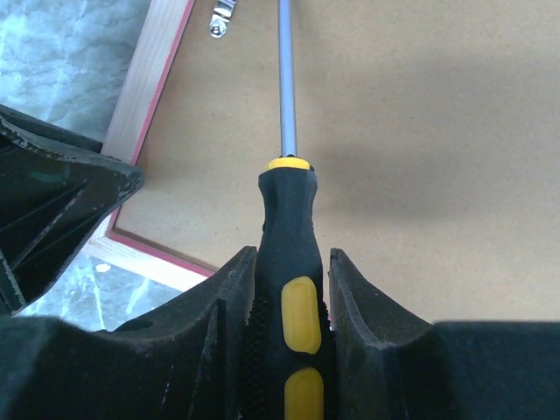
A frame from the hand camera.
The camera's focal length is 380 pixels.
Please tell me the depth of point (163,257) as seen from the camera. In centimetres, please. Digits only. 21.4
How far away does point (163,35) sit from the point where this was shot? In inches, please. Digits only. 7.0
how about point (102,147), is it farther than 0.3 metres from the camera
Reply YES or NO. NO
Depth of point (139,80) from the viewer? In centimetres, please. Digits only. 18.7
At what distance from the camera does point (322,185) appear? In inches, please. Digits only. 7.9
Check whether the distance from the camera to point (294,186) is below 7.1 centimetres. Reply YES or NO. NO
